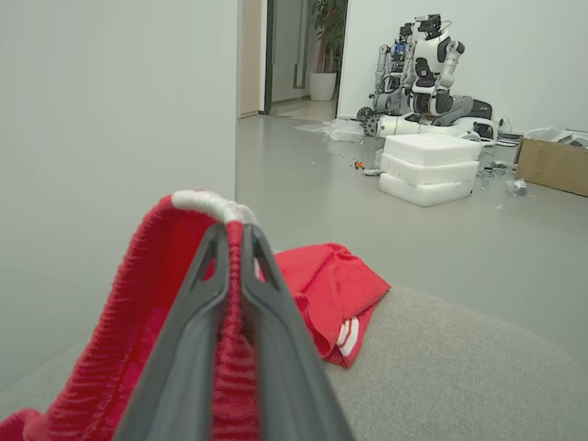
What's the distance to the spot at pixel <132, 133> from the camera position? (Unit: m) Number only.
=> 0.71
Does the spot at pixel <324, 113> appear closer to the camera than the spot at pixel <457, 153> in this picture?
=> No.
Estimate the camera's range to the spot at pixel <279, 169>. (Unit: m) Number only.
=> 2.38
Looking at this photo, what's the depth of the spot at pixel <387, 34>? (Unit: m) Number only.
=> 3.53
